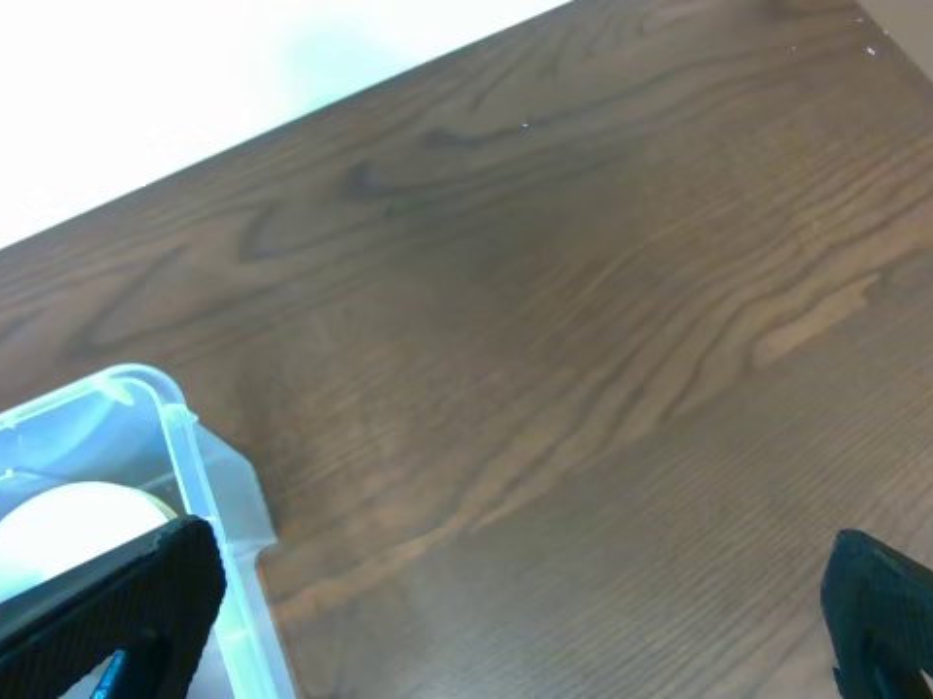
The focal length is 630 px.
Query: Would moving the gripper 10 centimeters in its pointing direction leave it still before the container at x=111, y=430? Answer yes or no.
Result: yes
Query: Is the target, the container, left or right of where the fingers are?
Result: left
